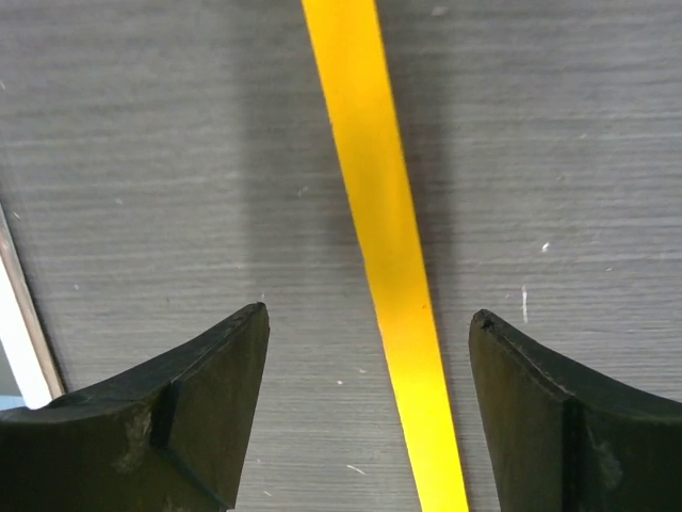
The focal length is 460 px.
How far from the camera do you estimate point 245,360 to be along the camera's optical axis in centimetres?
12.5

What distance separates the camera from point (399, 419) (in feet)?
0.678

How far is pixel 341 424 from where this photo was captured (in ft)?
0.694

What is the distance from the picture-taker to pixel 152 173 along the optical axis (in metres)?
0.179

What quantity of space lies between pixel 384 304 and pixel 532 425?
9.5 cm

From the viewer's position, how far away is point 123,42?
0.536ft

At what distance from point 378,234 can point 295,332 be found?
0.194 feet

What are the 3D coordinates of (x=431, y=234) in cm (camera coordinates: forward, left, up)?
(17.3, -3.4, 0.8)

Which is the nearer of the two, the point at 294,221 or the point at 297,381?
the point at 294,221

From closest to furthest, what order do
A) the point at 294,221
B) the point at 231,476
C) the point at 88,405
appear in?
the point at 88,405 → the point at 231,476 → the point at 294,221

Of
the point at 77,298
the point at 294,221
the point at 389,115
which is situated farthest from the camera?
the point at 77,298

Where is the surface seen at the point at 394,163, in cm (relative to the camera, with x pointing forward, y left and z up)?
(15.9, -1.9, 3.2)

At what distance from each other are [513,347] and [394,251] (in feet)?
0.241

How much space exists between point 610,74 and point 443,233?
0.076m

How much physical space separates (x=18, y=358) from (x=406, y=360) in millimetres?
173

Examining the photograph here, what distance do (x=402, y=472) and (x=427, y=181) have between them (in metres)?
0.140

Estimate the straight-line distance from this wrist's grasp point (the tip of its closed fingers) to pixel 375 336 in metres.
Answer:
0.046

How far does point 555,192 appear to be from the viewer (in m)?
0.161

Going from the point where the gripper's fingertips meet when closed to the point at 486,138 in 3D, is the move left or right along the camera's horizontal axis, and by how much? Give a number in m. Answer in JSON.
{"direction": "right", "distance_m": 0.042}

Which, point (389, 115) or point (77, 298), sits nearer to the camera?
point (389, 115)

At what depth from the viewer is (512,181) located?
0.532 feet

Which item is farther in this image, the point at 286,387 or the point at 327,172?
the point at 286,387

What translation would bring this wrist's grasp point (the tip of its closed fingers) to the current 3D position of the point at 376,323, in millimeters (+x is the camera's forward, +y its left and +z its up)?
(41, -7, -8)

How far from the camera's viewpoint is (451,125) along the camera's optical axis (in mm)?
158

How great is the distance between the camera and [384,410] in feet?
0.674

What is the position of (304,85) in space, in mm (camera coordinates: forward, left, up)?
(160, 12, 58)

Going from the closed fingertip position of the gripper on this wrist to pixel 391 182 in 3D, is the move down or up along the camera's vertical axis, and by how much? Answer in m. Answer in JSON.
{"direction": "up", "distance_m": 0.046}
